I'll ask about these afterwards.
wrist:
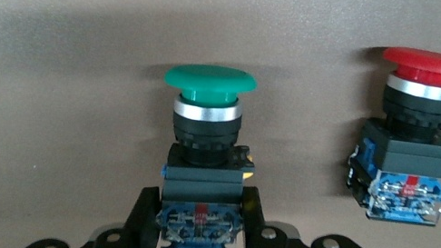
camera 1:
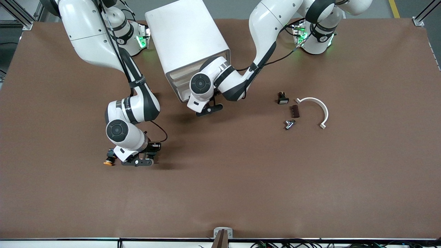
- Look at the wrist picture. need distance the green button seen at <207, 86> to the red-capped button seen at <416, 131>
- Just about 94 millimetres.
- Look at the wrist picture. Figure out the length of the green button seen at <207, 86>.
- That's around 36 millimetres.
